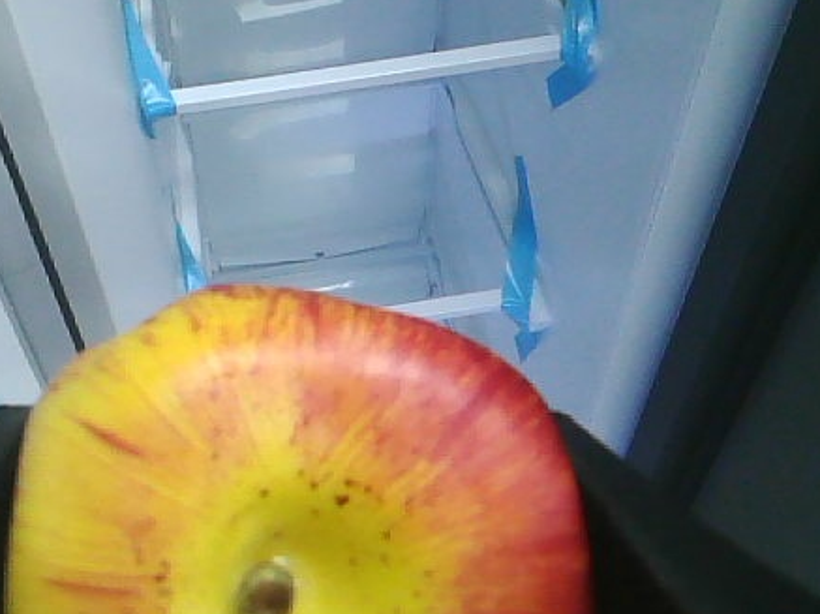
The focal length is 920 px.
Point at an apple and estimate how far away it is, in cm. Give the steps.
Location: (299, 504)
Edges: (15, 506), (578, 506)
Size in pixels = 578 − 15 = 563 px
Physical size ≈ 5.6 cm
Depth = focal length × physical size / size in pixels = 920 × 5.6 / 563 = 9.2 cm
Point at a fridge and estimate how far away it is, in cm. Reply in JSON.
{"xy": [77, 72], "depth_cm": 45.6}
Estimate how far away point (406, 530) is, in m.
0.090
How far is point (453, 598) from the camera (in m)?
0.088
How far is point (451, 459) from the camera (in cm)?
9.1
